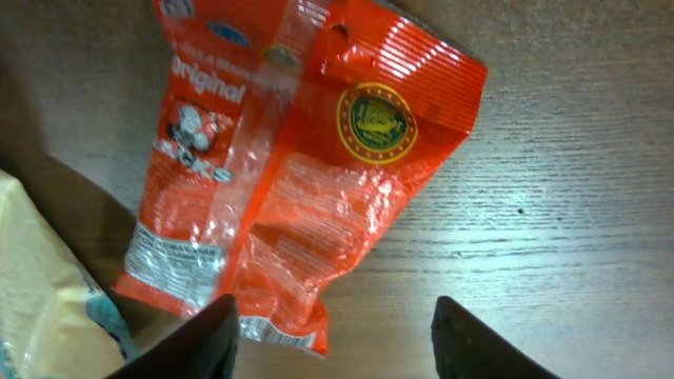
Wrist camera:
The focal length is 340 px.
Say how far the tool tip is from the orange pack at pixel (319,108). 6.2 cm.
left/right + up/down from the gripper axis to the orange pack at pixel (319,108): Left: 0.5 cm, up: 4.9 cm.
